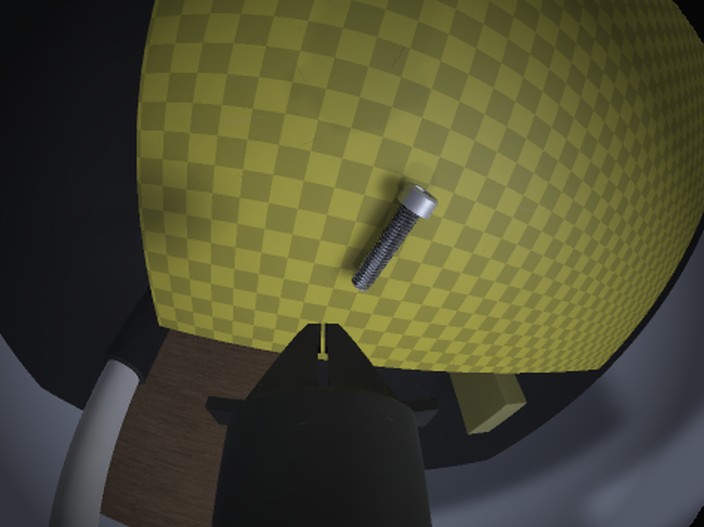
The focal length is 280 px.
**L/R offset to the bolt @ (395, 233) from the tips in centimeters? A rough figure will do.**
6cm to the right

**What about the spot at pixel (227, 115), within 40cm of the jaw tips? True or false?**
True

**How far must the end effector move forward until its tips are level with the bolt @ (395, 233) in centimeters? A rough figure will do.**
10cm

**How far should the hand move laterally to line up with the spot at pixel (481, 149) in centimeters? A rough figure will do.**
14cm to the right

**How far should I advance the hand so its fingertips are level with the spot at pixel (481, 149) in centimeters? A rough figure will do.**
12cm

